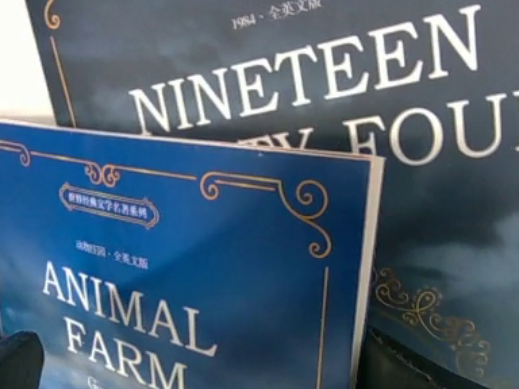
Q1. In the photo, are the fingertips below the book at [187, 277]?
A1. yes

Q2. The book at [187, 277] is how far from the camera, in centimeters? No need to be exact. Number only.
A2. 15

